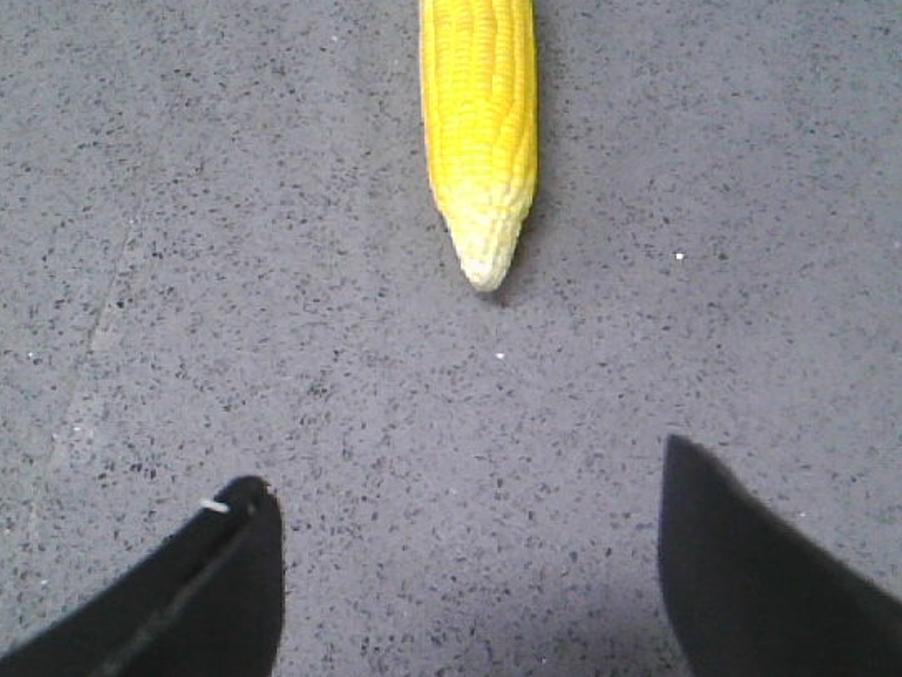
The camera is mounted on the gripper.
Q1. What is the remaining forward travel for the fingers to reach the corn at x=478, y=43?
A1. Approximately 9.6in

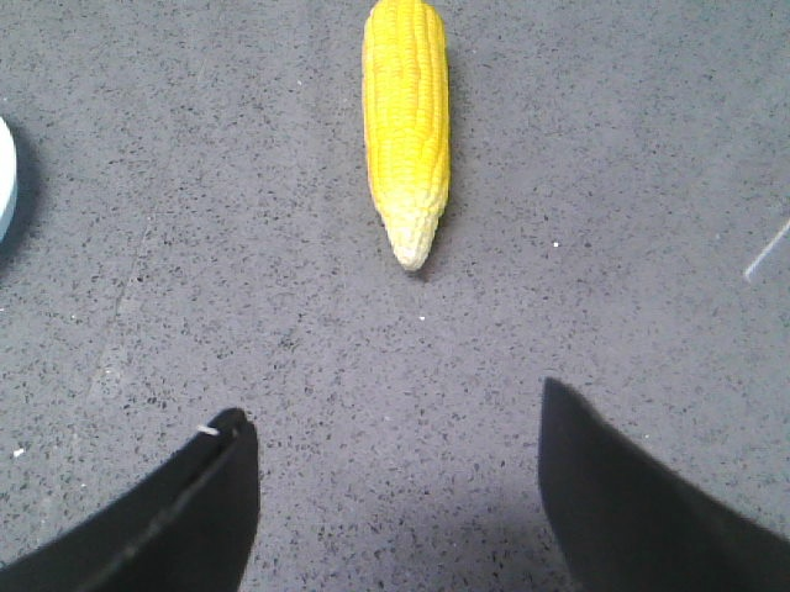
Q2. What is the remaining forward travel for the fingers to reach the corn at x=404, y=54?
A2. Approximately 10.4in

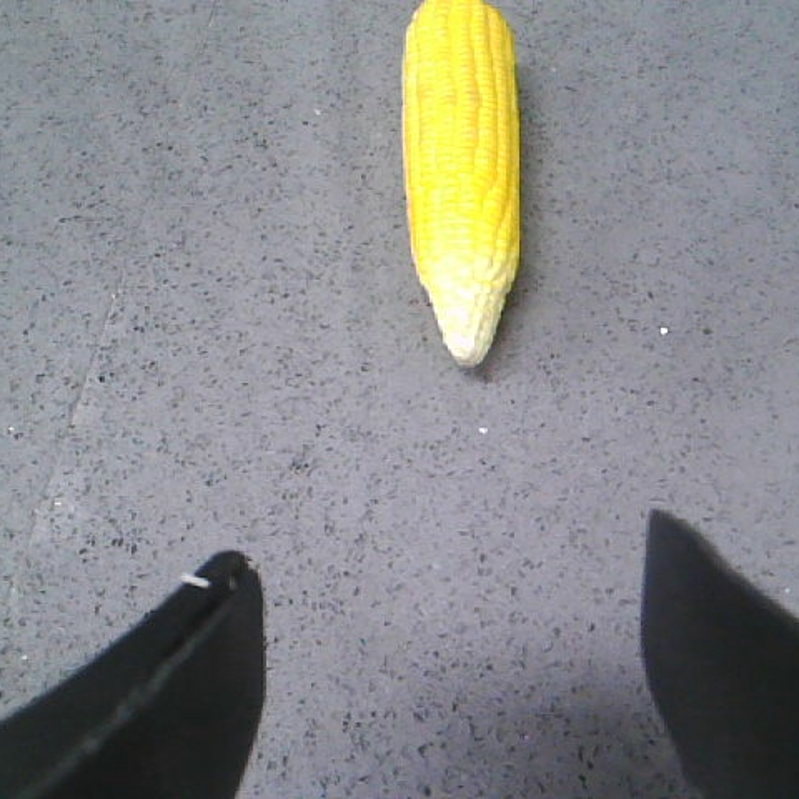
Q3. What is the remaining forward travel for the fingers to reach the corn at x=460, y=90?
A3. Approximately 10.0in

